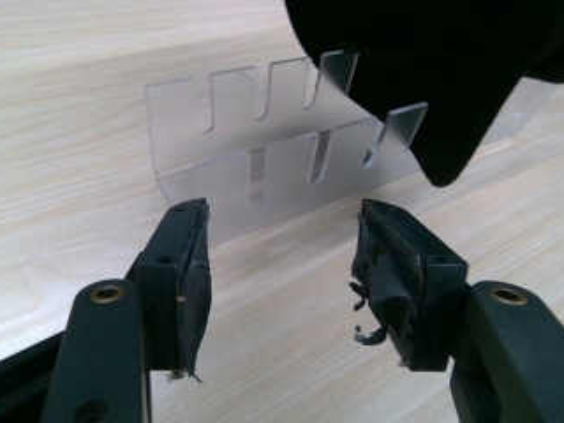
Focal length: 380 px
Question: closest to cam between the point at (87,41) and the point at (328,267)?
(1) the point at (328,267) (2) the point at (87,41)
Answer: (1) the point at (328,267)

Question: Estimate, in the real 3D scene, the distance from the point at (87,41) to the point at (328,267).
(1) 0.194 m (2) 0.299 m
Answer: (2) 0.299 m

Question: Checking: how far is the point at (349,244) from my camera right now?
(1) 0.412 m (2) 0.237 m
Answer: (2) 0.237 m

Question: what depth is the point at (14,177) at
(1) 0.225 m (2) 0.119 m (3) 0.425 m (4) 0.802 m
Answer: (1) 0.225 m

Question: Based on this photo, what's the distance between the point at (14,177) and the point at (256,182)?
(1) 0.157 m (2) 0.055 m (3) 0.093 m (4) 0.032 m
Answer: (1) 0.157 m

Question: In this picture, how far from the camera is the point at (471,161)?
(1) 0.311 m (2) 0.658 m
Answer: (1) 0.311 m

